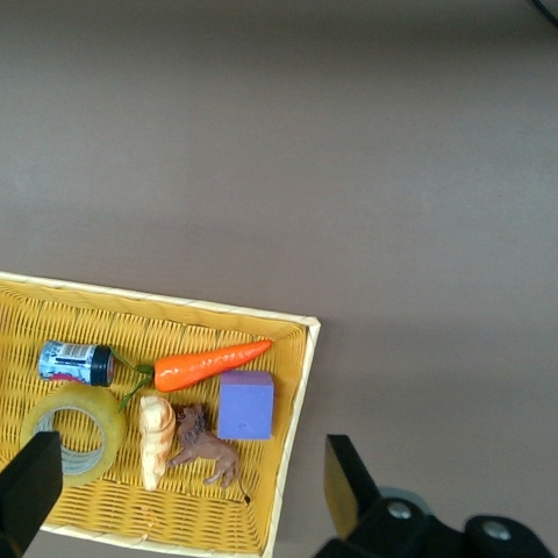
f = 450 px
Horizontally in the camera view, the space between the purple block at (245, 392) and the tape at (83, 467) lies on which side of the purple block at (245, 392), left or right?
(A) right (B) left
B
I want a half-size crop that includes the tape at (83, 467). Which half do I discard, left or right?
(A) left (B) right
B
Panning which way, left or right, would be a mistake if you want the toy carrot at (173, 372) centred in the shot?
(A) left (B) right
B
